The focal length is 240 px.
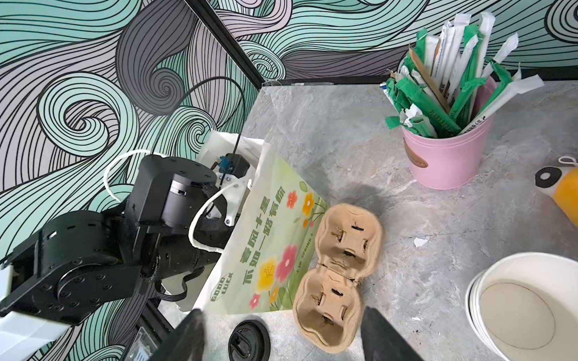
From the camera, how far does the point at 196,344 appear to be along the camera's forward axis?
81 mm

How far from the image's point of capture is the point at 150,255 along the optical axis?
23.1 centimetres

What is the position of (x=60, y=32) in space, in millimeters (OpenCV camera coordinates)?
(-432, -261, 439)

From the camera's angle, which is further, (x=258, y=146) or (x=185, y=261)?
(x=258, y=146)

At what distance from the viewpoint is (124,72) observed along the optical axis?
0.530 meters

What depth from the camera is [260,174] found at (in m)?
0.292

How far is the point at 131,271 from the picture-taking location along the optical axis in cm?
20.8

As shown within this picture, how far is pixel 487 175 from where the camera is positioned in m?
0.397

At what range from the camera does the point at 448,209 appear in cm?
40.3

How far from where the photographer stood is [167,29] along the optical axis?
58.4 centimetres

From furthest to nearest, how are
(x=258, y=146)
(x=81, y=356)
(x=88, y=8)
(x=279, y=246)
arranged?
1. (x=81, y=356)
2. (x=88, y=8)
3. (x=279, y=246)
4. (x=258, y=146)

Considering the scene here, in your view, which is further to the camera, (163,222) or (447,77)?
(447,77)

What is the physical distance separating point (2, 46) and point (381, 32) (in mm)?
689

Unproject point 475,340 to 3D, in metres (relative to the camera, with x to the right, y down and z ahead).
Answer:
(0.257, 0.209, 0.329)

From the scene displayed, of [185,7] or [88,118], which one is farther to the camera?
[185,7]

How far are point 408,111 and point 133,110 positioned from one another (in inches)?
23.16

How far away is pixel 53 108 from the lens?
1.475 feet

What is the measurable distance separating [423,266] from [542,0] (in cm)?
40.9

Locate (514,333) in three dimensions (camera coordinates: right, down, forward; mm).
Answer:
(240, 154, 255)

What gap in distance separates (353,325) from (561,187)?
1.056 ft

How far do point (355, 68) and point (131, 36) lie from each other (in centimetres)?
53.4

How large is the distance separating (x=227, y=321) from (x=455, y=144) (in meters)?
0.533

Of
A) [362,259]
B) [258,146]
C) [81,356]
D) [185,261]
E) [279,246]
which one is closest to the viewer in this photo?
[185,261]
